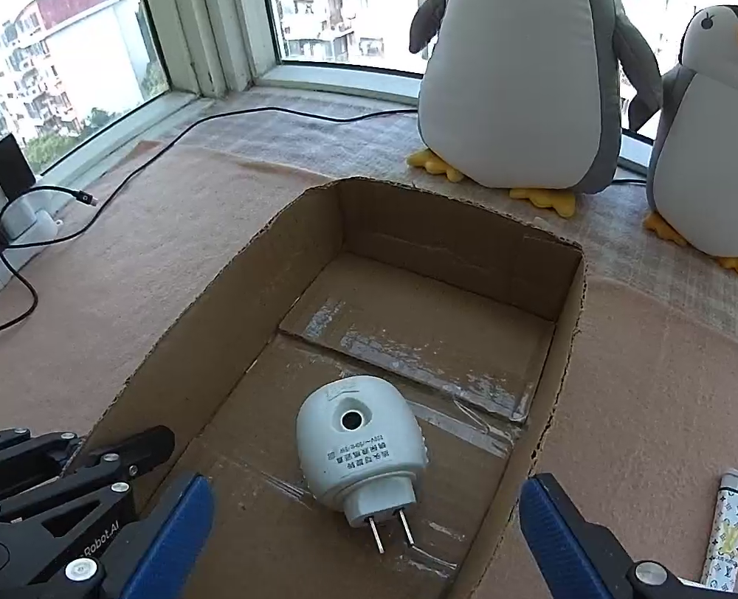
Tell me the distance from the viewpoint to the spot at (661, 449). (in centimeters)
20.6
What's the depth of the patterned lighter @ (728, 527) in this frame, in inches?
6.3
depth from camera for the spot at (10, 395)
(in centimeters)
26.4
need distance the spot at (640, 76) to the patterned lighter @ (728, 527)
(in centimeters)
30.7
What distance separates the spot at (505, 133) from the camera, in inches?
12.9
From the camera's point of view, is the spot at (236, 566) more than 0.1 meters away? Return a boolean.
true
